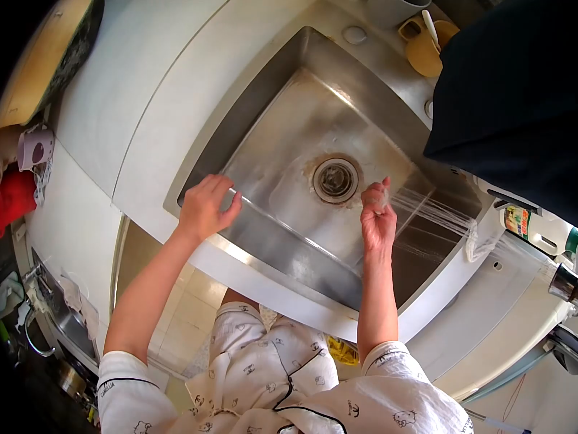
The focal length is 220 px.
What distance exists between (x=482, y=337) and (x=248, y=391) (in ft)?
1.93

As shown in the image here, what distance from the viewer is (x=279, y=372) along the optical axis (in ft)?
1.27

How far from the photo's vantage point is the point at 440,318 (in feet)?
1.52

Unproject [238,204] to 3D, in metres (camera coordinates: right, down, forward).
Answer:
(-0.081, -0.019, 0.348)

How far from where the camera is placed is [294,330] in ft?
1.81

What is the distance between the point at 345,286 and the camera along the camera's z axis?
50.6 centimetres

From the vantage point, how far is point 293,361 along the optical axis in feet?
1.46

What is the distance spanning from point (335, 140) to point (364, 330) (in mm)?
404

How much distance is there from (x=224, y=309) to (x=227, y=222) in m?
0.36

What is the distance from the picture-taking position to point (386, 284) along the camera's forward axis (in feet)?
1.16

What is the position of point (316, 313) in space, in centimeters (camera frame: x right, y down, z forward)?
(5.2, 19.8, 42.3)

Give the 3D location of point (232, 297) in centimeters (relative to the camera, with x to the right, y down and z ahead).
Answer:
(-18.2, 25.1, 65.2)

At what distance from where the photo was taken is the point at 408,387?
0.559ft

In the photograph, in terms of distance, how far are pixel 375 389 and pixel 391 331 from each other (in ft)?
0.50

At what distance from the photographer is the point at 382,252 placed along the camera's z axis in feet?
1.20

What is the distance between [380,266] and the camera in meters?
0.36
